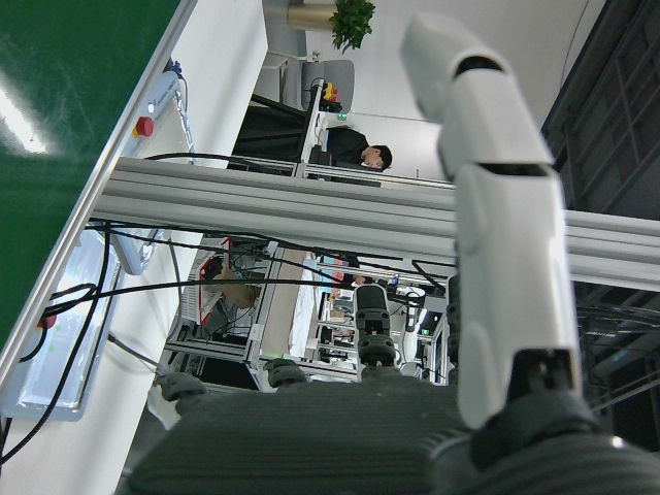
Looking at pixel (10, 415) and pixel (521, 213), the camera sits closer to pixel (521, 213).
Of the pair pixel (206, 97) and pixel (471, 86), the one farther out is pixel (206, 97).
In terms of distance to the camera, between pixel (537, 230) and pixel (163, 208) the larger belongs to pixel (163, 208).
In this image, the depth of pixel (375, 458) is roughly 76 millimetres.
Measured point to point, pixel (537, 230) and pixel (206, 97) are 924 millimetres apart.
